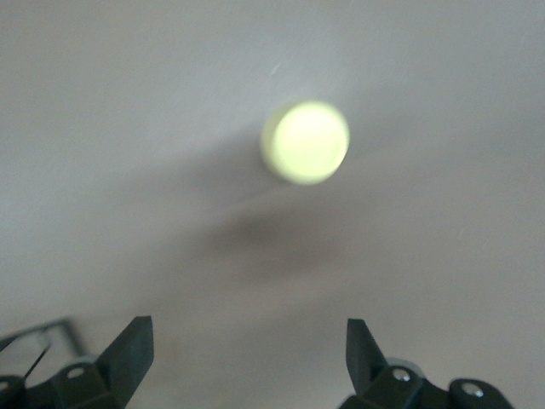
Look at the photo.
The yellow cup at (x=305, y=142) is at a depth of 24.6 cm.
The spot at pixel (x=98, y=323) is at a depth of 36.9 cm.
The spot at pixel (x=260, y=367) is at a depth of 38.9 cm.
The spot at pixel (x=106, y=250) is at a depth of 35.0 cm.
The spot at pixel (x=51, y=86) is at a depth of 31.1 cm.
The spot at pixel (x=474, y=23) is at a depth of 30.9 cm.
